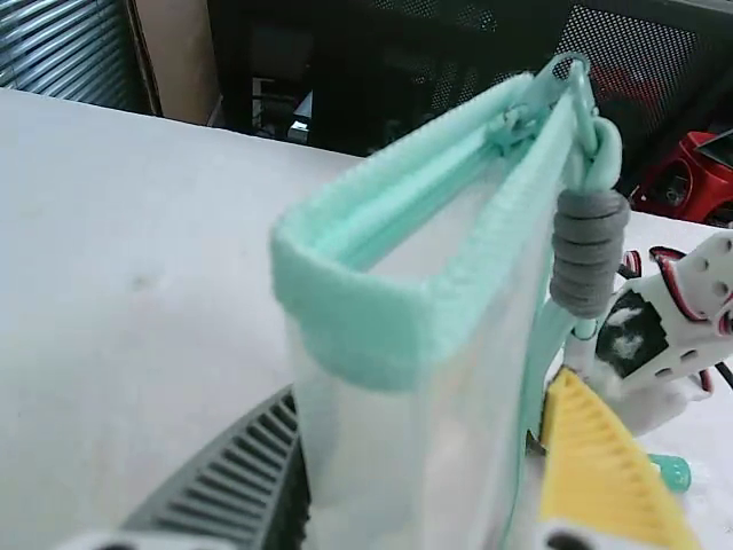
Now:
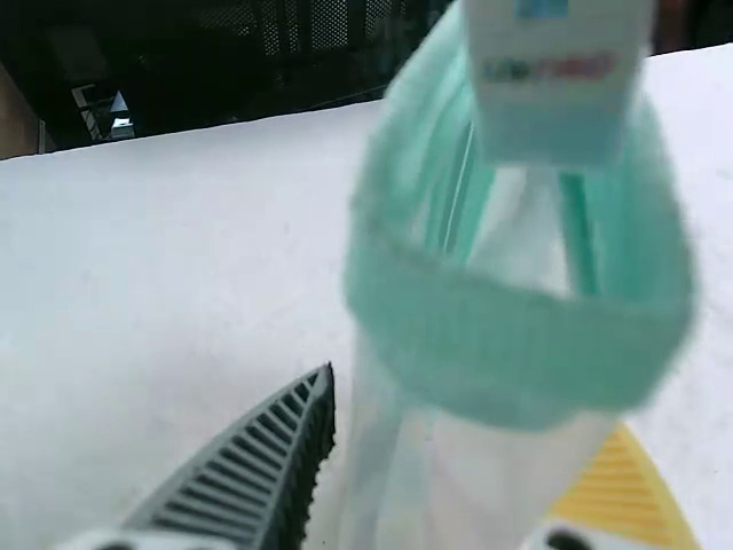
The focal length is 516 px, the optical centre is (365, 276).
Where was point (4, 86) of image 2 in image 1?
[205, 55]
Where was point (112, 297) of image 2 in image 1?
[259, 279]
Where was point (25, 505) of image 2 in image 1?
[129, 432]
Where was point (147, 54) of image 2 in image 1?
[351, 79]
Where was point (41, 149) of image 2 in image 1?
[211, 118]
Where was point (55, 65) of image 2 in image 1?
[252, 53]
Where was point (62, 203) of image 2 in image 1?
[243, 180]
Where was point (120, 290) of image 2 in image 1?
[267, 275]
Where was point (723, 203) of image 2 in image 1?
out of view
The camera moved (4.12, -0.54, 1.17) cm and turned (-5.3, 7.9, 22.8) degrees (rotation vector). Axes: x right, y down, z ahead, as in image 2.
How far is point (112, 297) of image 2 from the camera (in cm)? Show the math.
Same point in image 1: (259, 279)
Lens distortion: small
With the camera's turn undone = (259, 279) rotated by (5.3, -7.9, -22.8) degrees = (184, 288)
Disparity in x = 184 - 112 = 72 px
Pixels from centre = 184 - 365 = -181 px
Depth = (focal length * move right - pixels from centre * move ahead) / disparity = (516 * 4.12 - (-181) * 1.17) / 72 = (2125.92 - (-211.77)) / 72 = 2337.69 / 72 = 32.5 cm
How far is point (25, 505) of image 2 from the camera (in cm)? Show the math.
Same point in image 1: (129, 432)
Lens distortion: small
With the camera's turn undone = (129, 432) rotated by (5.3, -7.9, -22.8) degrees = (123, 486)
Disparity in x = 123 - 25 = 98 px
Pixels from centre = 123 - 365 = -242 px
Depth = (focal length * move right - pixels from centre * move ahead) / disparity = (516 * 4.12 - (-242) * 1.17) / 98 = (2125.92 - (-283.14)) / 98 = 2409.06 / 98 = 24.6 cm
